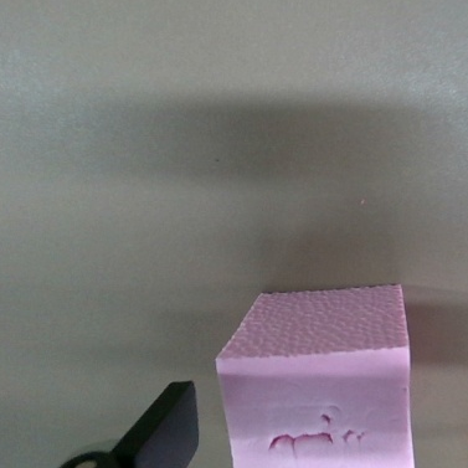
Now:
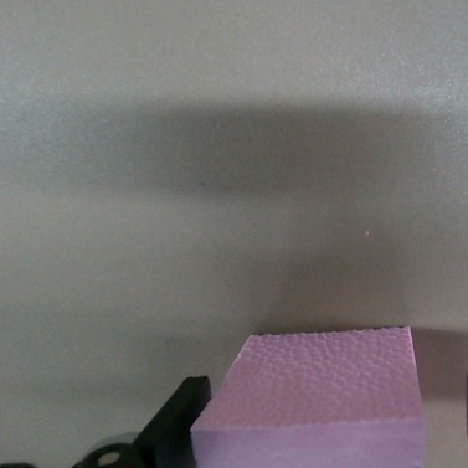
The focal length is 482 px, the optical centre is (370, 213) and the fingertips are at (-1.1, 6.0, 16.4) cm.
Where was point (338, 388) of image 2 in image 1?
[338, 329]
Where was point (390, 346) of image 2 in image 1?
[383, 299]
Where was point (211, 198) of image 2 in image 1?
[224, 174]
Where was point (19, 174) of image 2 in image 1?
[55, 153]
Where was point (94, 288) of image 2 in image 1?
[116, 260]
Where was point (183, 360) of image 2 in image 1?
[196, 323]
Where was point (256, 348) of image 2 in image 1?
[266, 302]
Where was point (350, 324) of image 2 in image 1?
[348, 283]
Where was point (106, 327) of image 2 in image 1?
[125, 296]
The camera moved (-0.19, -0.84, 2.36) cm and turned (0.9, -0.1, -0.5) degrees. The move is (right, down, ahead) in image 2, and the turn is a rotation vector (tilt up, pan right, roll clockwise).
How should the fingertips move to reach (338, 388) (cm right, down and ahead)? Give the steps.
Match in image 1: (338, 329)
Lens distortion: small
Corrected for the turn = (338, 329) rotated by (-0.9, 0.1, 0.5) degrees = (338, 337)
Shift in y = 337 − 388 = -51 px
Pixels from centre = 337 − 213 = 124 px
Depth = (focal length × move down − pixels from centre × move ahead) / shift = (482 × (-0.84) − 124 × 2.36) / (-51) = (-404.88 − 292.64) / (-51) = -697.52 / (-51) = 13.7 cm
Right of the camera = (x − centre x) × depth / focal length = (338 − 370) × 13.7 / 482 = -0.9 cm
Down from the camera = (y − centre y) × depth / focal length = (388 − 213) × 13.7 / 482 = 5.0 cm
From the fingertips = (right, down, depth) − fingertips = (-0.9, 5.0, 13.7) − (-1.1, 6.0, 16.4) = (0.2, -1.0, -2.7) cm
Would the fingertips close on that exact spot? maybe
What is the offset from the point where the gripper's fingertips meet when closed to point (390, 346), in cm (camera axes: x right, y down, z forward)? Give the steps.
Match in image 1: (383, 299)
Lens distortion: small
Corrected for the turn = (383, 299) rotated by (-0.9, 0.1, 0.5) degrees = (383, 307)
Shift in y = 307 − 346 = -39 px
Pixels from centre = 307 − 213 = 94 px
Depth = (focal length × move down − pixels from centre × move ahead) / shift = (482 × (-0.84) − 94 × 2.36) / (-39) = (-404.88 − 221.84) / (-39) = -626.72 / (-39) = 16.1 cm
Right of the camera = (x − centre x) × depth / focal length = (390 − 370) × 16.1 / 482 = 0.7 cm
Down from the camera = (y − centre y) × depth / focal length = (346 − 213) × 16.1 / 482 = 4.4 cm
From the fingertips = (right, down, depth) − fingertips = (0.7, 4.4, 16.1) − (-1.1, 6.0, 16.4) = (1.8, -1.6, -0.3) cm
Would the fingertips close on that exact spot? maybe
